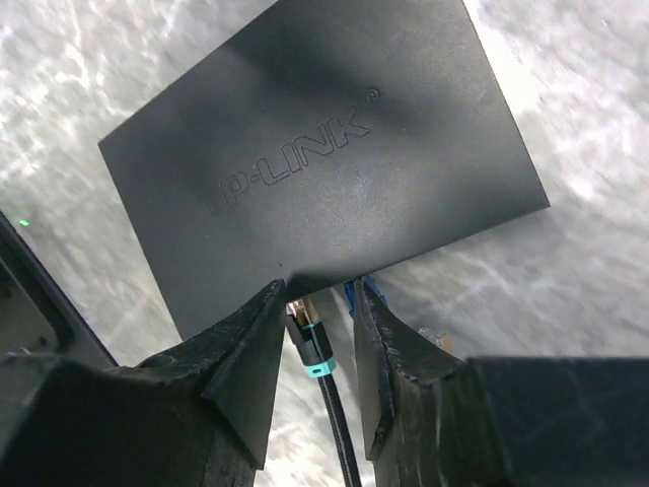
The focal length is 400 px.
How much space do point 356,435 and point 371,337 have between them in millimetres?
112

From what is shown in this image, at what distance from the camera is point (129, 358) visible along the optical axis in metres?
0.24

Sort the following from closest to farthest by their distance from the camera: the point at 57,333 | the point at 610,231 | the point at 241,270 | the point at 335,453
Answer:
the point at 610,231, the point at 241,270, the point at 335,453, the point at 57,333

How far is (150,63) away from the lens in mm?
193

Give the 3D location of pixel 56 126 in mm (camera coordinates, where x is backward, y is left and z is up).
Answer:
(-226, 158, 66)

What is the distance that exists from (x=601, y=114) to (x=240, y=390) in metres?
0.14

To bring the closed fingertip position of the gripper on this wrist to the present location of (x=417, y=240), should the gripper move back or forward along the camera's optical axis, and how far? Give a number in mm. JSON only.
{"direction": "back", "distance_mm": 19}

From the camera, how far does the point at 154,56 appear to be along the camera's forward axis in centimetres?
19.1

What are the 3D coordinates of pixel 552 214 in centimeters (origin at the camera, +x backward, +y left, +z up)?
(-13.7, -7.6, 0.9)

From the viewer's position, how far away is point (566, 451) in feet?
0.10

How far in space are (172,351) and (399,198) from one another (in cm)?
8.1

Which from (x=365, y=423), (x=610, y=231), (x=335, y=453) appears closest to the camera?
(x=365, y=423)

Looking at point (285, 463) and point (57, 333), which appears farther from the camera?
point (57, 333)

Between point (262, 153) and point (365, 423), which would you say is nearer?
point (365, 423)

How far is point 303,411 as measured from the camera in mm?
193

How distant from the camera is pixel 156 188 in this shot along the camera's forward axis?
0.564 ft

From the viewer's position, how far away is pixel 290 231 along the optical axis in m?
0.15

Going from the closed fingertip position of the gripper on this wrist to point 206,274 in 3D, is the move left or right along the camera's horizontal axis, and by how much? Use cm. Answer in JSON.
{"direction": "left", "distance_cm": 4.8}

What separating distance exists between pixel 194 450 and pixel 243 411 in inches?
0.97

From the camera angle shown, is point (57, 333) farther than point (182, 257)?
Yes

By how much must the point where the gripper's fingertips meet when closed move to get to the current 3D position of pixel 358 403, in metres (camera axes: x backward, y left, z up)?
(-0.031, -0.017, -0.055)

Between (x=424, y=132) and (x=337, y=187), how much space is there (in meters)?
0.03

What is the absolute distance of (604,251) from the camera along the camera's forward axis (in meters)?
0.13

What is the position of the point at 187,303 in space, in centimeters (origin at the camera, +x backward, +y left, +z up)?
(-17.7, 6.4, -2.8)

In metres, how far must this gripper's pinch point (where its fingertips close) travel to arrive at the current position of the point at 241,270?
0.03

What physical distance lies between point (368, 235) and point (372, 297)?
23 millimetres

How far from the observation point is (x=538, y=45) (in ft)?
0.43
